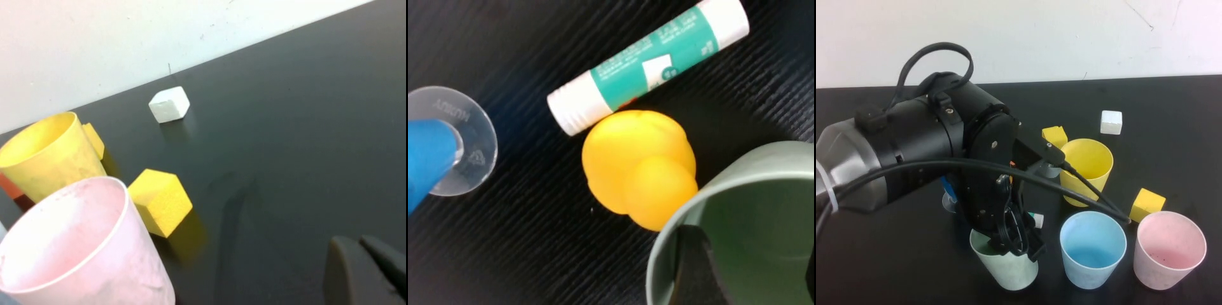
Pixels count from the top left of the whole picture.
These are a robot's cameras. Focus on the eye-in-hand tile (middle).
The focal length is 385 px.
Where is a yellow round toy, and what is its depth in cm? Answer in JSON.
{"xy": [639, 168], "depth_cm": 14.8}
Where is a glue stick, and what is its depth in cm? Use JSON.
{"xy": [649, 63], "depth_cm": 15.3}
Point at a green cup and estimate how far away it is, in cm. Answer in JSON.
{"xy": [751, 210], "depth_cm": 17.7}
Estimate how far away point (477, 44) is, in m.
0.18
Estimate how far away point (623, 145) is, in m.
0.16
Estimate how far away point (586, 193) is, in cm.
18.6
